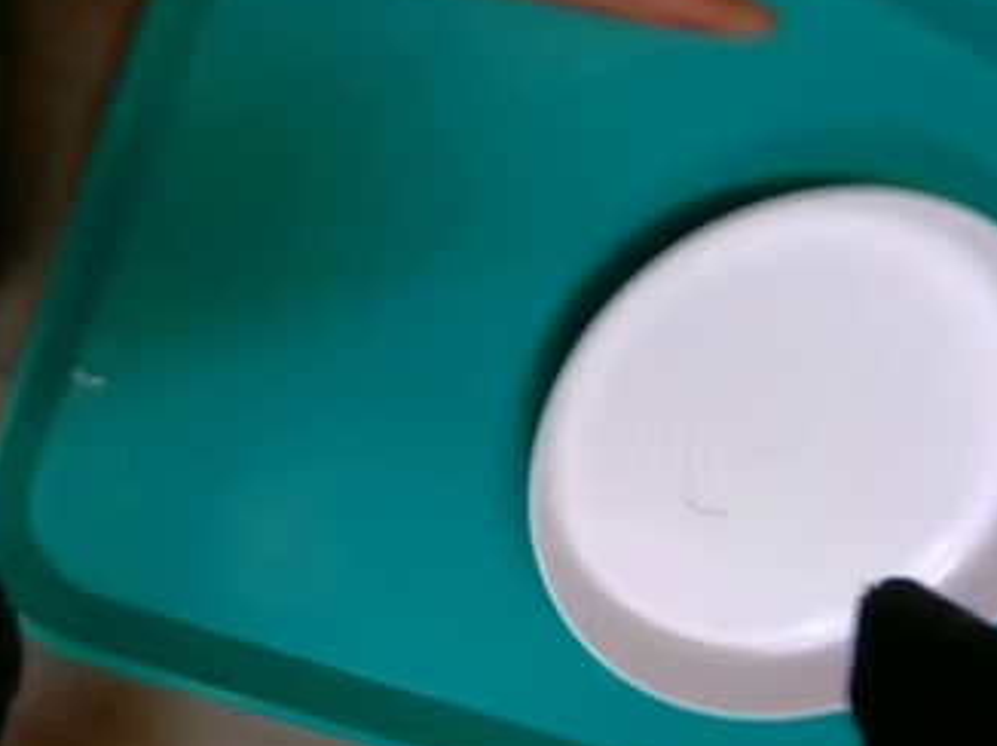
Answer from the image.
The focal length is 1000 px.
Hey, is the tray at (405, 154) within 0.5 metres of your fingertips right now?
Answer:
yep
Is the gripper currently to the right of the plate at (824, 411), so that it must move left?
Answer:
nope
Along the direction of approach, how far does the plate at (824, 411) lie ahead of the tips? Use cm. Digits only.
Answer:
20.5
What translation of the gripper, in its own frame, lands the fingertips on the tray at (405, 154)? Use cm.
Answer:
left: 1.0 / down: 2.8 / forward: 20.9
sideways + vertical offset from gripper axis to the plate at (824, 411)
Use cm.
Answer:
right: 12.9 / down: 11.7
